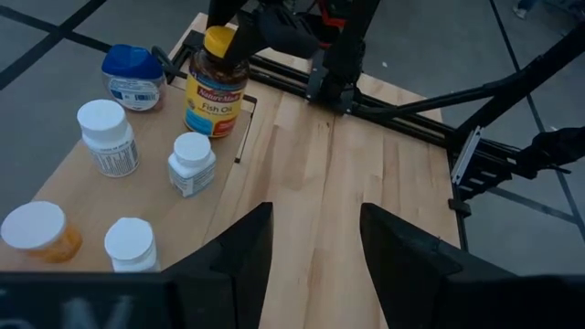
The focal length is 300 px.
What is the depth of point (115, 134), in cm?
31.4
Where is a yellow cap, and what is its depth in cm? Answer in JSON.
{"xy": [218, 33], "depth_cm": 32.7}
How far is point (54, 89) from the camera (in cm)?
149.1
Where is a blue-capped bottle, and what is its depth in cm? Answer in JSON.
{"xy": [134, 81], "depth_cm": 37.7}
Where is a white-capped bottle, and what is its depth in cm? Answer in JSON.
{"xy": [192, 159], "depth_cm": 32.2}
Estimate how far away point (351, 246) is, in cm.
58.1
